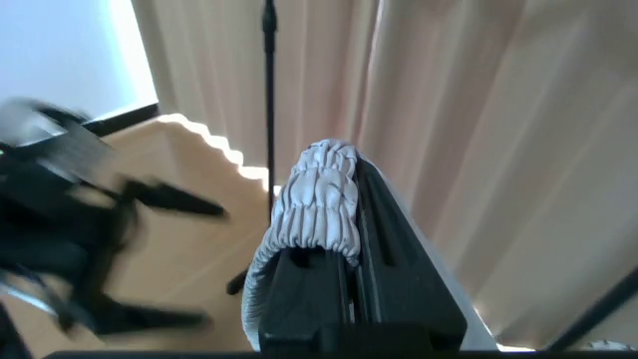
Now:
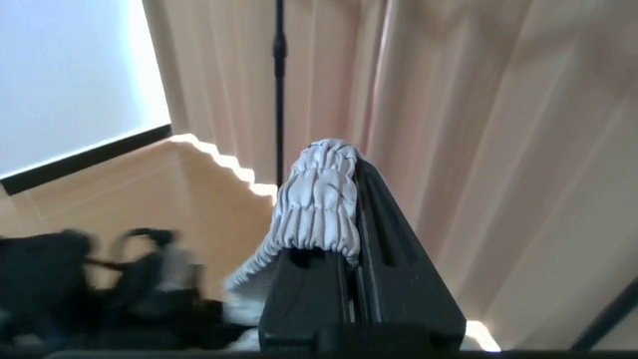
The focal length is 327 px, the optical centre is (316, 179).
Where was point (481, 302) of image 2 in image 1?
[473, 285]
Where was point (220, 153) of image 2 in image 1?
[211, 133]
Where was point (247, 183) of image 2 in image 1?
[236, 166]
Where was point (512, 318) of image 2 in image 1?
[503, 300]
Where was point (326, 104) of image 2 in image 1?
[319, 83]
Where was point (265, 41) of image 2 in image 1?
[254, 15]
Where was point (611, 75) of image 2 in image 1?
[618, 54]
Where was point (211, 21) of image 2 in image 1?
out of view
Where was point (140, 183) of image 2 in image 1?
[127, 165]
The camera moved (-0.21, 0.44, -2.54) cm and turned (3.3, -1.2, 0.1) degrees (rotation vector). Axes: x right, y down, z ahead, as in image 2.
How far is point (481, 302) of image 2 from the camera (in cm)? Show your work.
Same point in image 1: (473, 285)
Lens distortion: small
Without the rotation = (473, 285) rotated by (-3.3, 1.2, -0.1) degrees = (485, 307)
Disparity in y = 307 - 302 = 5 px, too small to triangulate
Estimated depth ~ 93.7 cm
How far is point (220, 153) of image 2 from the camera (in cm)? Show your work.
Same point in image 1: (211, 133)
Lens distortion: small
Without the rotation = (211, 133) rotated by (-3.3, 1.2, -0.1) degrees = (219, 152)
Disparity in x = 219 - 220 = -1 px, too small to triangulate
Estimated depth ~ 140.4 cm
